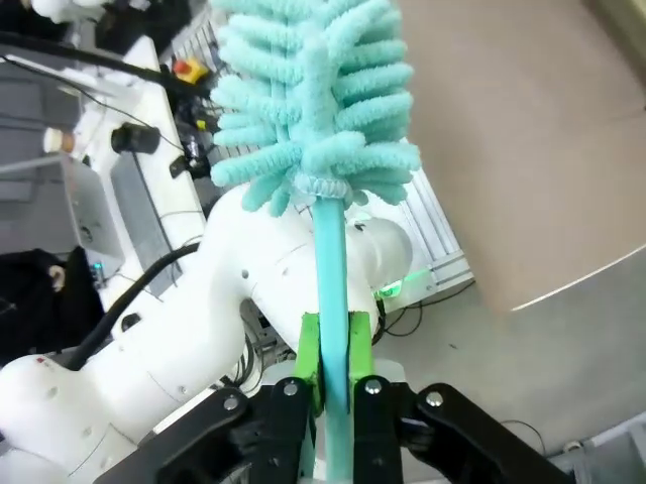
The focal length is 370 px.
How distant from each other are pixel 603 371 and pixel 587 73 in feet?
4.118

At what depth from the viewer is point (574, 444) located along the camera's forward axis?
111.4 cm

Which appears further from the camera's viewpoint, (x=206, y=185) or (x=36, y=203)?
(x=36, y=203)

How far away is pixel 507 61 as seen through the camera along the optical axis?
18.77 inches

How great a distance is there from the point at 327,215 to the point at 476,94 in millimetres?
524

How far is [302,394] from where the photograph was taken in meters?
0.098

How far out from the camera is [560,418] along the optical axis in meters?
1.173

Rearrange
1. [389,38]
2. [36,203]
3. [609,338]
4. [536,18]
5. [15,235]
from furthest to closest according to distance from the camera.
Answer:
[36,203]
[15,235]
[609,338]
[536,18]
[389,38]

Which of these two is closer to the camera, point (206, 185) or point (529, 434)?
point (206, 185)

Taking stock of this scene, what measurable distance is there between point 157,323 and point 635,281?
1547 mm

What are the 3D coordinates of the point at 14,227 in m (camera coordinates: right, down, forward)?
(-2.473, -0.163, 2.181)

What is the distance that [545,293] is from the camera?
480 mm

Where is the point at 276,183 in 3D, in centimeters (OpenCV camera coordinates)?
(-1.5, -2.1, 11.6)

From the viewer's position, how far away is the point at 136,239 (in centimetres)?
94.7

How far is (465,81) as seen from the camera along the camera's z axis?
513mm

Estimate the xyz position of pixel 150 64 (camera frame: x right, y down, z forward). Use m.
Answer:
(-0.519, -0.558, 0.924)

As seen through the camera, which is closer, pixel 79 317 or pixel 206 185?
pixel 206 185

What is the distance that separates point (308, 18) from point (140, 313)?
1.042 m

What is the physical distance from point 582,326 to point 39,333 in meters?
2.221

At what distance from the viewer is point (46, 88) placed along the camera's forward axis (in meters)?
2.844

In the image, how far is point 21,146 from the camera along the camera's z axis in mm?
2393

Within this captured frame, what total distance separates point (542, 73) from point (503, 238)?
0.276m

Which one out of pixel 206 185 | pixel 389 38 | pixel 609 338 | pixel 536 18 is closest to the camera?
pixel 389 38
